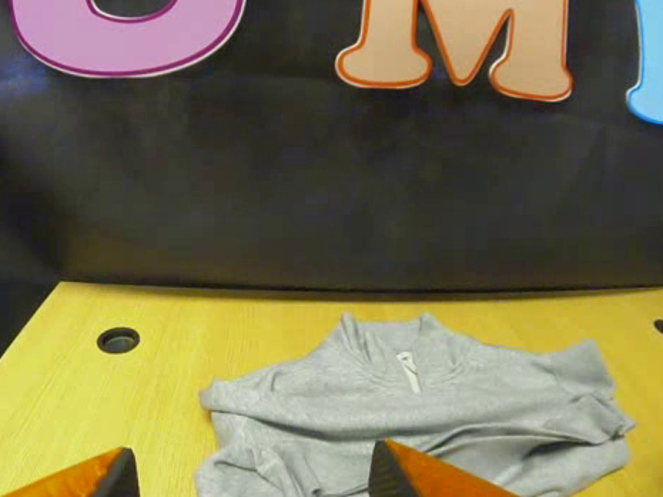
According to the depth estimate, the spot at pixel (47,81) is 40.8 centimeters from the camera.
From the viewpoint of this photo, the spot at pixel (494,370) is 49.7 centimeters away.
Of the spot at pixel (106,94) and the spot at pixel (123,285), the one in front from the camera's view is the spot at pixel (106,94).
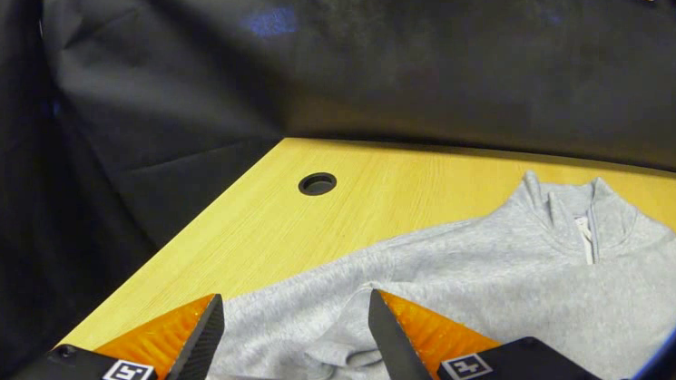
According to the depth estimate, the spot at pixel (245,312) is 23.6 centimeters from the camera.
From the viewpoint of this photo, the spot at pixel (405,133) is 44.9 centimeters away.
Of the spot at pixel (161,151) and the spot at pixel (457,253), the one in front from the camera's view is the spot at pixel (457,253).
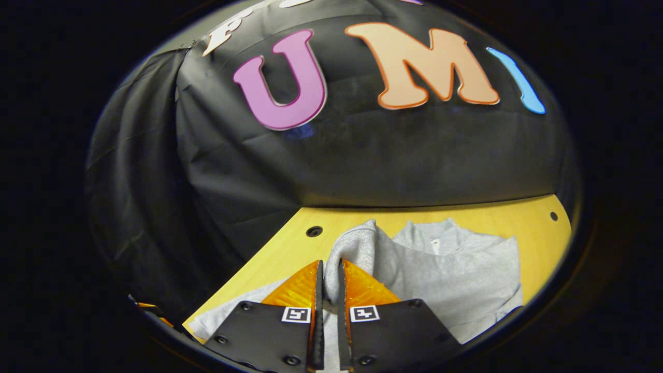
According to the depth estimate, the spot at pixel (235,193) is 57.0 centimeters from the camera.
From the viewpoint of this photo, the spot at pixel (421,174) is 40.9 centimeters away.
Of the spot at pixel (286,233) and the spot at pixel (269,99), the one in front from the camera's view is the spot at pixel (269,99).
